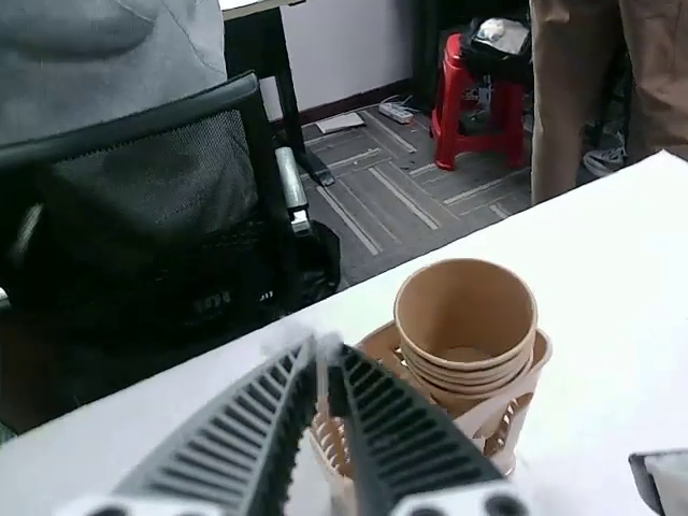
Prompt: Say whether point (352, 124) sits closer to the lens than the cups at (463, 323) does. (Y/N)
Response: N

Prompt: how far away is point (488, 295) from the camera in this shot
(Unit: inches) Digits only.
Response: 11.6

Prompt: Quick check: how far is the basket at (504, 426) from the cups at (463, 323) in inches? Digits only.
Response: 2.8

